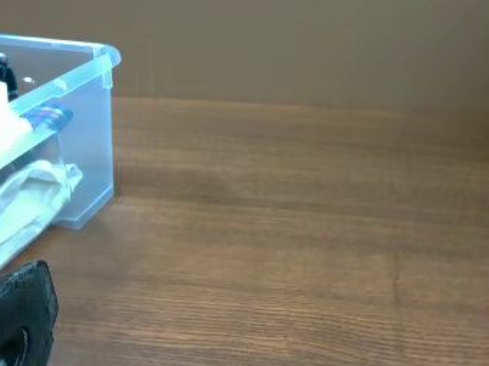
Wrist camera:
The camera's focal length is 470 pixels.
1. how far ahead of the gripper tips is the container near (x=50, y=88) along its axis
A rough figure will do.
Something like 0.24 m.
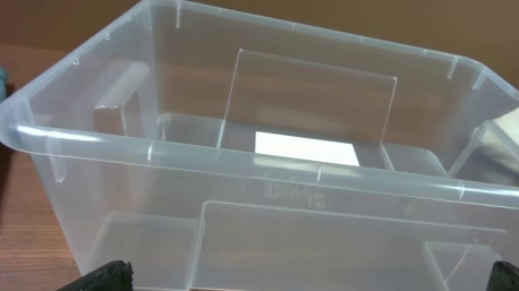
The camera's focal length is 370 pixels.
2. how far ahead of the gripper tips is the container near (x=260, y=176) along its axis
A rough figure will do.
Something like 0.08 m.
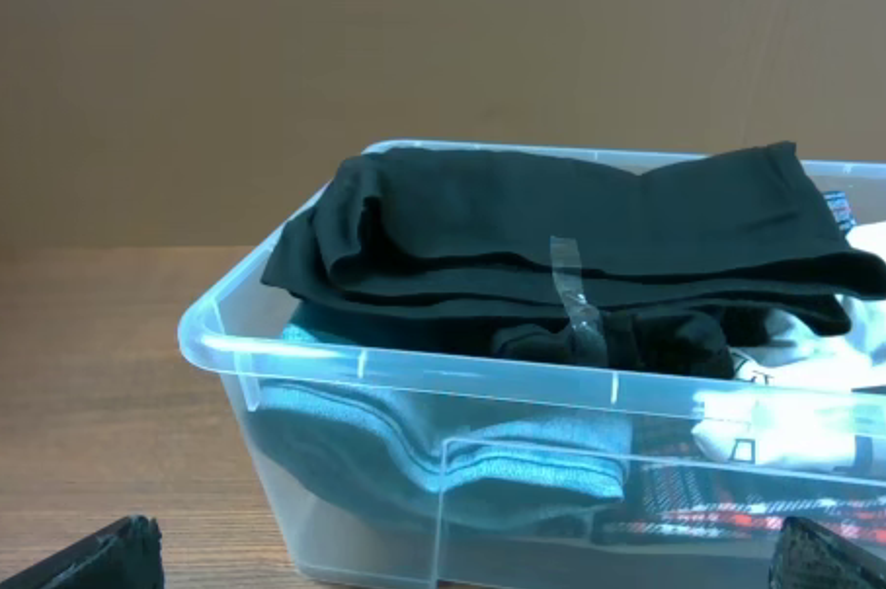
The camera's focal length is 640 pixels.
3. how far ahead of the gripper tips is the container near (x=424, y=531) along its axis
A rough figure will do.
Something like 0.12 m.
